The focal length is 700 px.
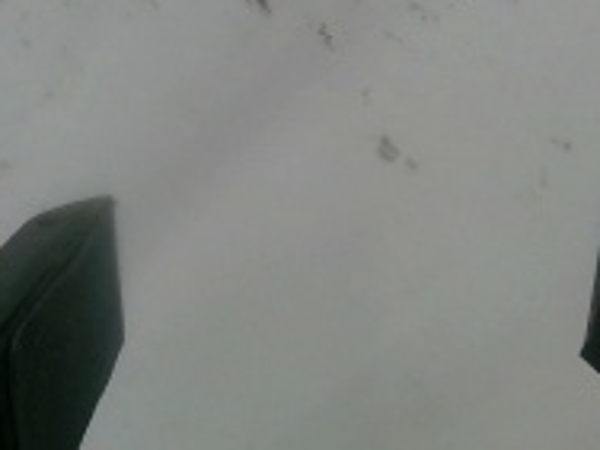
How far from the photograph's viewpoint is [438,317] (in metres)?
0.257

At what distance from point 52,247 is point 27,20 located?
0.174m

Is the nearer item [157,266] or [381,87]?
[381,87]

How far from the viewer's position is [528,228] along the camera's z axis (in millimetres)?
247

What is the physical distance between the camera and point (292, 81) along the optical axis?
234 millimetres

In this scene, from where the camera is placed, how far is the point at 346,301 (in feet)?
0.841

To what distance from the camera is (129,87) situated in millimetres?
236

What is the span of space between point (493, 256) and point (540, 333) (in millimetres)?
35

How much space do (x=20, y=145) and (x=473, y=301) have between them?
0.566 ft

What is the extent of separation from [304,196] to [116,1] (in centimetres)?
9.2

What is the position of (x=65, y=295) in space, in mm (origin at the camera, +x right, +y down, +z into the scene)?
(-28, 8, 82)

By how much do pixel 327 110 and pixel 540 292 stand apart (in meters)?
0.102

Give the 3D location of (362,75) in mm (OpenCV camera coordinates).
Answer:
(21, -51, 233)

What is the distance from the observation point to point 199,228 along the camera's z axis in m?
0.250

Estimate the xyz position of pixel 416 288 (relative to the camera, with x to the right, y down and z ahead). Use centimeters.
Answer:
(4.2, 2.3, 25.4)

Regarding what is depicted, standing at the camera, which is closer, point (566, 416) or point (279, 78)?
point (279, 78)

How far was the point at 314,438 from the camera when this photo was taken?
0.897 feet

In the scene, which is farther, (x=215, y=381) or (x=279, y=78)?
(x=215, y=381)

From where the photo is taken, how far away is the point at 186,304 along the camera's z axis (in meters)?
0.259

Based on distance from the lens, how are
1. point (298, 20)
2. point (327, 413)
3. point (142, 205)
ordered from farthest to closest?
point (327, 413) → point (142, 205) → point (298, 20)

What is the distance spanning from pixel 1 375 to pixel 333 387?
20.9 cm

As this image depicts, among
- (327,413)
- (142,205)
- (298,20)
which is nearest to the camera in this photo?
(298,20)

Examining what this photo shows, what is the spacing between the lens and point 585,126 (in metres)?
0.236
